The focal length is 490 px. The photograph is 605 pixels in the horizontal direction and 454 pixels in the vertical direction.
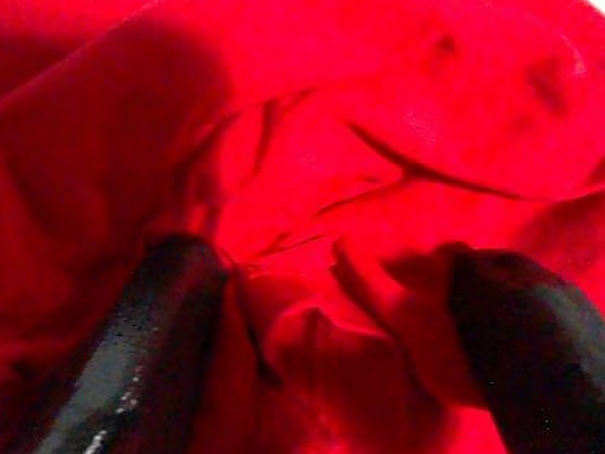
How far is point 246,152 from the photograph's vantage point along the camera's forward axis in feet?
0.297

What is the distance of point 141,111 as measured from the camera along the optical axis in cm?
8.4

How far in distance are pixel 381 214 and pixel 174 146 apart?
0.043 meters

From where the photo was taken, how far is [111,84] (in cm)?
8.0

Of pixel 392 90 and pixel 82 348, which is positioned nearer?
pixel 82 348

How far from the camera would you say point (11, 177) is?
0.079 m

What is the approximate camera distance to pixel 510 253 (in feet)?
0.289

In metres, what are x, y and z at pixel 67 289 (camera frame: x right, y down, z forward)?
(-0.040, 0.011, 0.084)

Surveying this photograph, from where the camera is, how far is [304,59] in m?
0.085

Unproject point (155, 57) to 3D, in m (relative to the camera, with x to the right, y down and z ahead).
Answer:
(-0.024, -0.028, 0.079)

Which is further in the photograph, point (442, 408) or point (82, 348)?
point (442, 408)

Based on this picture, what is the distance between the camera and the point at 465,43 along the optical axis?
9.0cm

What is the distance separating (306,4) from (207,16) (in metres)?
0.017

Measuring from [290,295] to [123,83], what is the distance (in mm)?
47

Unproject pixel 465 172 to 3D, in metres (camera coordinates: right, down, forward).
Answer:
(0.032, -0.011, 0.096)

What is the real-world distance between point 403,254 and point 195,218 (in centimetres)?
4.2

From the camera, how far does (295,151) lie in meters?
0.092

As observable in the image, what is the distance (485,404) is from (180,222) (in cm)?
6.5

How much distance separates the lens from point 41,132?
7.9cm

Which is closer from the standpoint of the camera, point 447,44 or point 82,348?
point 82,348

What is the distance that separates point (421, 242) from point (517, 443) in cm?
4.1
